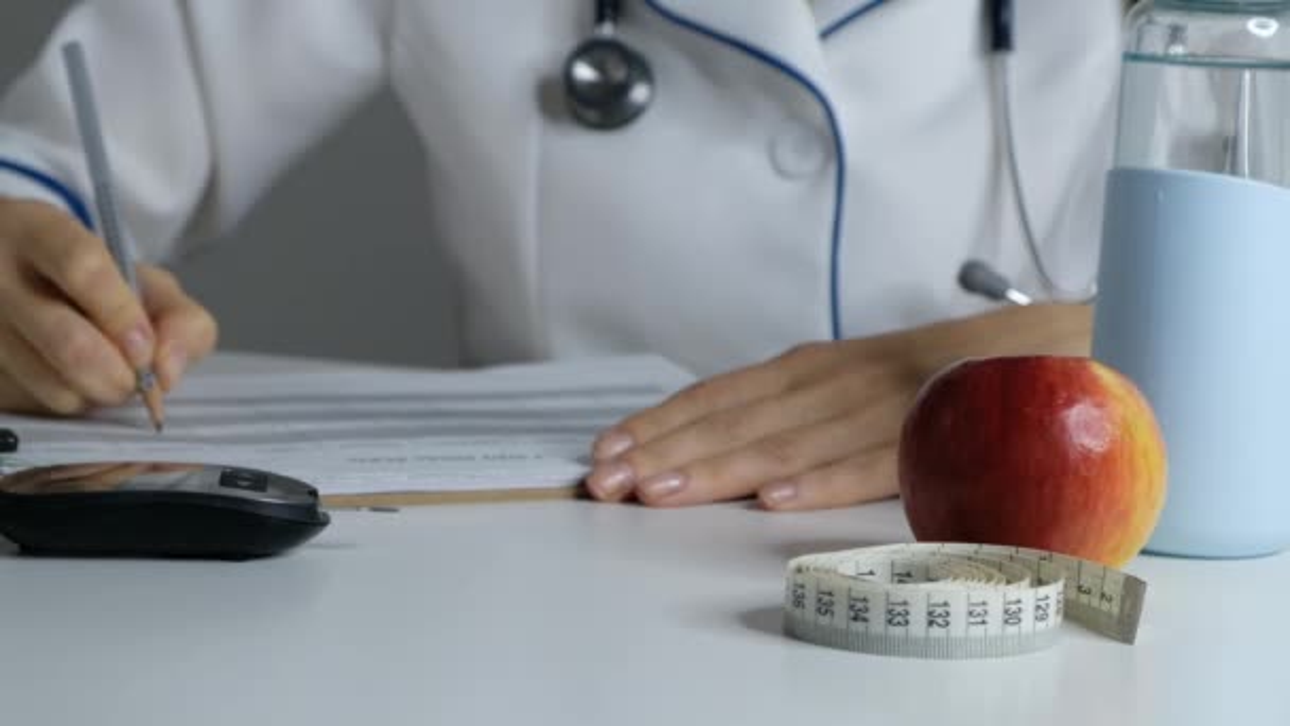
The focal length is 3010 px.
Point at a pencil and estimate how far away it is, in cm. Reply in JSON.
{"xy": [107, 202], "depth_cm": 116.4}
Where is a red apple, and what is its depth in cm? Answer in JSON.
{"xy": [1034, 457], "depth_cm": 88.9}
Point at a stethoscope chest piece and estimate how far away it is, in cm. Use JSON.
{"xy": [607, 83], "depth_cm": 132.3}
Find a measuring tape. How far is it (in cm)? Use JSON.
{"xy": [955, 599], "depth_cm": 82.4}
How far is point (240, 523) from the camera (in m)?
0.889
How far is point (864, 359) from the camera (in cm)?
110.3
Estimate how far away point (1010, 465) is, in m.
0.892
